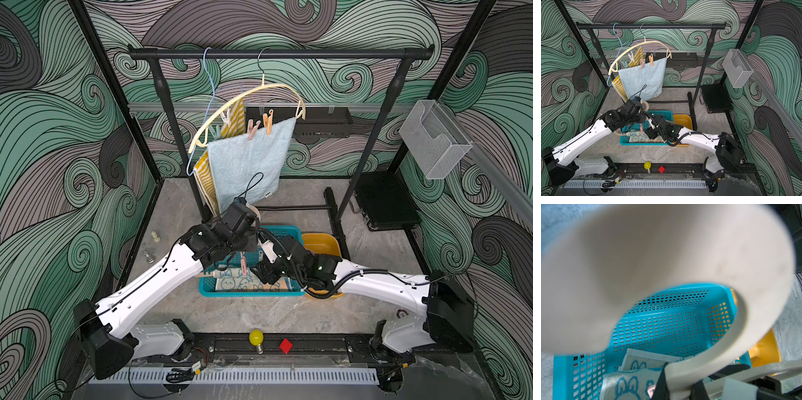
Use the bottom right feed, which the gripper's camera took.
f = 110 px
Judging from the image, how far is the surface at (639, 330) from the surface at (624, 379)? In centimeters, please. roughly 11.4 centimeters
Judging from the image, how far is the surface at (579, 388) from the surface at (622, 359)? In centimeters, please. roughly 9.6 centimeters
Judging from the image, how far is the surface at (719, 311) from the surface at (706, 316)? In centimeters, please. roughly 5.7 centimeters
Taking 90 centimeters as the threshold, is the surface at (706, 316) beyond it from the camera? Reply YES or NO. NO
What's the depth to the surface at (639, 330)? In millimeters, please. roughly 312 millimeters
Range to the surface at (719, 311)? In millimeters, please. roughly 292 millimeters
